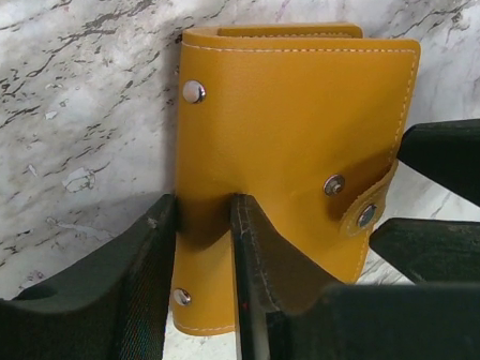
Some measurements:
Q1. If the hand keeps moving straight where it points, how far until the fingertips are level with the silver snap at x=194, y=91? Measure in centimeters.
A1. 1.2 centimeters

